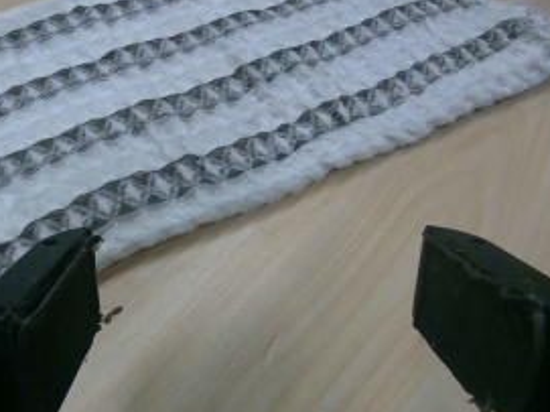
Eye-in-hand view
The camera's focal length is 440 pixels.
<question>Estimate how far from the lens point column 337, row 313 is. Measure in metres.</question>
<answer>Estimated at 0.14 m.</answer>
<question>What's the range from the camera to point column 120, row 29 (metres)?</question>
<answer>That's 0.20 m.</answer>
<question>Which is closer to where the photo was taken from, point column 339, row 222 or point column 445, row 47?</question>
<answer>Point column 339, row 222, by the look of it.</answer>
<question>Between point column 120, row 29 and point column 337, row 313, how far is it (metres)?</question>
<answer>I'd say 0.16 m.</answer>
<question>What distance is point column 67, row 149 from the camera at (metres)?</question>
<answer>Around 0.16 m.</answer>
